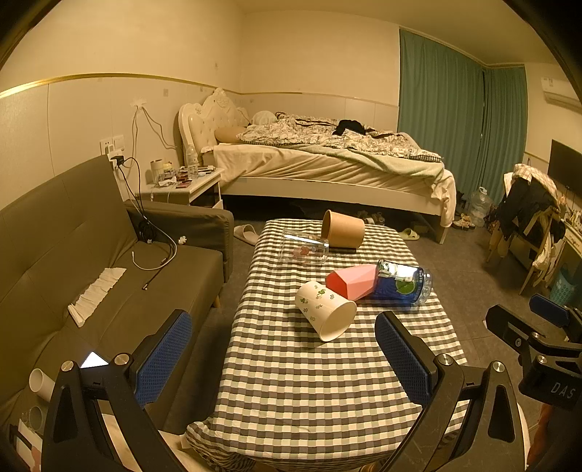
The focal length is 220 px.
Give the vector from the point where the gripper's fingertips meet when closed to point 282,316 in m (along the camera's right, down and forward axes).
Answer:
(0.001, 0.077, 0.227)

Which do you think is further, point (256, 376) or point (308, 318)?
point (308, 318)

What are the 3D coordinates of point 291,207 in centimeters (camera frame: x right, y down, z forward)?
(7.6, -35.5, 190.4)

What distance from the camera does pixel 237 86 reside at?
7.387 ft

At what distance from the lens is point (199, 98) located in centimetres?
150.6

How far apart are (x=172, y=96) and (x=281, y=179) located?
102.1cm

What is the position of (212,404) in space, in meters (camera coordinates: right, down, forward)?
(-0.243, 0.545, 0.618)

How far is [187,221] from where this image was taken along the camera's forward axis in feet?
2.88

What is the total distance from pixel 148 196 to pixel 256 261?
95.7 centimetres

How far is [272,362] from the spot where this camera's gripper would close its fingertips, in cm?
20.0

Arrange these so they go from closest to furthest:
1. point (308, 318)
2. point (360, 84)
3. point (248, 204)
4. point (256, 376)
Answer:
point (256, 376), point (308, 318), point (248, 204), point (360, 84)

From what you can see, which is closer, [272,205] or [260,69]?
[272,205]

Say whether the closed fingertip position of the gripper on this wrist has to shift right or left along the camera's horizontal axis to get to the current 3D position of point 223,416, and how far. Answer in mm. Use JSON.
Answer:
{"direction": "left", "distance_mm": 73}

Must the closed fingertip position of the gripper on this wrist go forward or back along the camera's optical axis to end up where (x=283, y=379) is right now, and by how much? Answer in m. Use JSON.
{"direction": "forward", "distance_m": 0.132}

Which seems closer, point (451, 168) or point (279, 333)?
point (279, 333)

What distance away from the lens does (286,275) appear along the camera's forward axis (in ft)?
1.46

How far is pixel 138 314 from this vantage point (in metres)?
0.57

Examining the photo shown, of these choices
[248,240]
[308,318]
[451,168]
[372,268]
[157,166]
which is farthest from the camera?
[451,168]

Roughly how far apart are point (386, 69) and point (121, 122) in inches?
117.88

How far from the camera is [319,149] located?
1.42 meters

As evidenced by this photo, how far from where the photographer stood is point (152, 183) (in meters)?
1.16

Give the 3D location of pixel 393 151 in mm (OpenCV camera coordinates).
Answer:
(797, -696, 1358)

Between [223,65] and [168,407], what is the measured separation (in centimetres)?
276.6

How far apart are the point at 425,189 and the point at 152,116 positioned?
6.294ft

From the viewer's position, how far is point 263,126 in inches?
63.99

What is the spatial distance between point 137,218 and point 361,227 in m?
0.95

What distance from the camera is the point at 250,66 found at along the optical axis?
217.2cm
